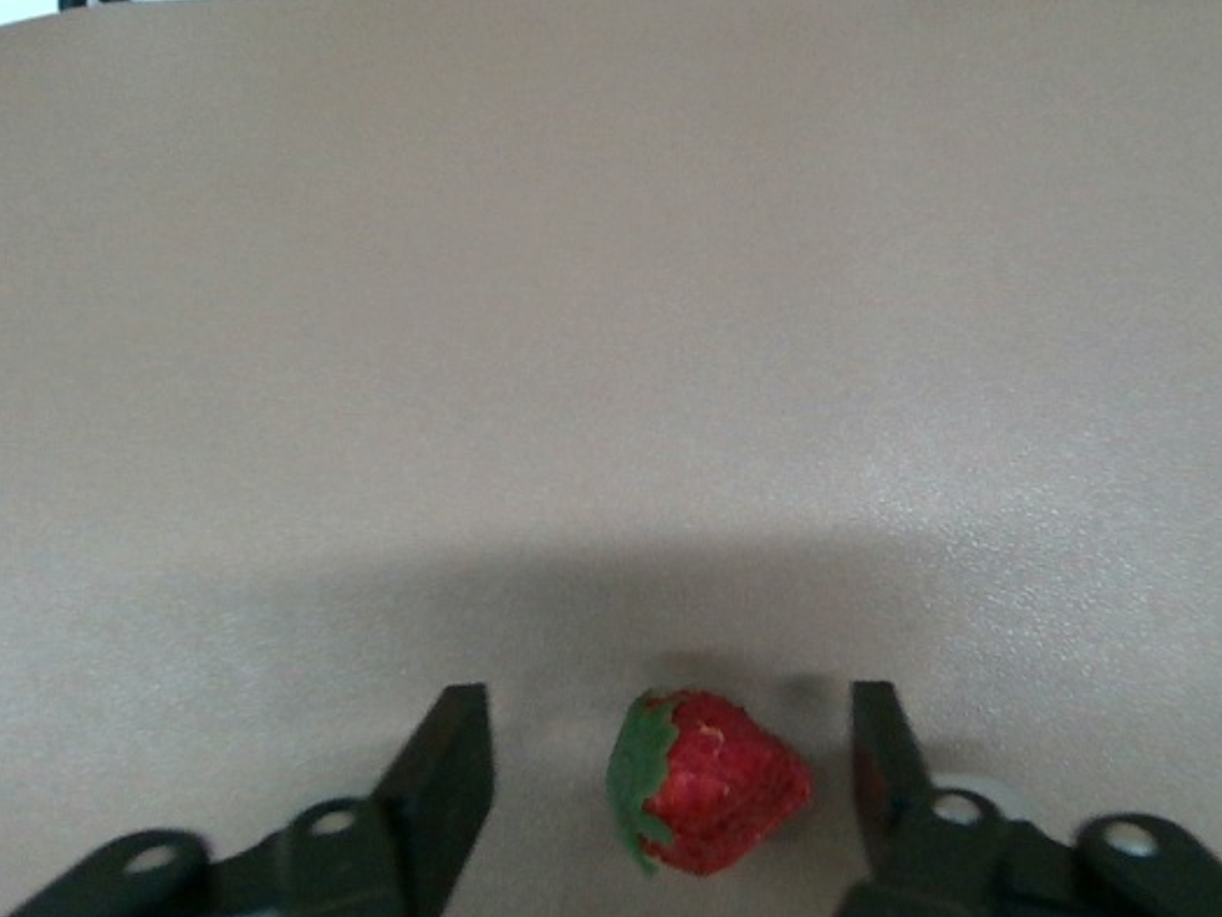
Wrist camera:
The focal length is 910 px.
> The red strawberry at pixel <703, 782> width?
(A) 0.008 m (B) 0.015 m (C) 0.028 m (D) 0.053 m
C
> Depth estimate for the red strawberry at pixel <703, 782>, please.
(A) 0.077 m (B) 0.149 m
B
